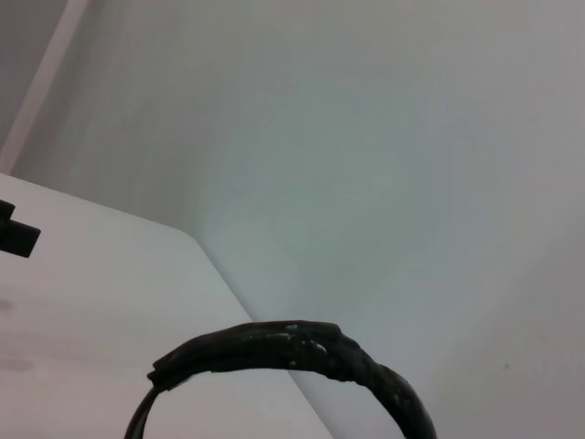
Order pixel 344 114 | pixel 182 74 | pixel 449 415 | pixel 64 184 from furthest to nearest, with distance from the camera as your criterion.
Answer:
pixel 64 184
pixel 182 74
pixel 344 114
pixel 449 415

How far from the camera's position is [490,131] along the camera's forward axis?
477 millimetres

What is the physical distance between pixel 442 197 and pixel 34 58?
1.161 m

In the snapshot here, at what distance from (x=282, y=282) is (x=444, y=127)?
0.242 meters

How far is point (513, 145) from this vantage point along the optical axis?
460mm

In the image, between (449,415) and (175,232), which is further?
(175,232)

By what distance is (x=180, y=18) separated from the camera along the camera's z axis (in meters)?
0.942

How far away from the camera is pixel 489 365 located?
0.432 meters

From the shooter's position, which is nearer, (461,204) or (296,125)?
(461,204)

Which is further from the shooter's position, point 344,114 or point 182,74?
point 182,74

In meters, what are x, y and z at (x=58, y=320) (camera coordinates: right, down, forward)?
(-0.183, 0.076, 0.427)

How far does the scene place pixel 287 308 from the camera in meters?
0.604

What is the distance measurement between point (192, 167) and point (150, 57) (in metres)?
0.299

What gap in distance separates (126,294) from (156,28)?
636 mm

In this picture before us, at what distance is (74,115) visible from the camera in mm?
1198

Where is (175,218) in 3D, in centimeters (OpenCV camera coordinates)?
(-18.2, -0.4, 81.6)

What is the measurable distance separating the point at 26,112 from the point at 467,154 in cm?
120.0

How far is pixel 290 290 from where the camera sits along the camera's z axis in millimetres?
608

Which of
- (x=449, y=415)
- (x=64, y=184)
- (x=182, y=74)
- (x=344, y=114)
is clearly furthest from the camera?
(x=64, y=184)

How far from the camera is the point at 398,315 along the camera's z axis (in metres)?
0.501

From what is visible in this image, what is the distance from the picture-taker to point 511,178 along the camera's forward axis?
17.86 inches

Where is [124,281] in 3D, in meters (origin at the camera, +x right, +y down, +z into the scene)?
(-0.169, 0.059, 0.541)

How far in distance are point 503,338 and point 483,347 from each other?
0.017 m
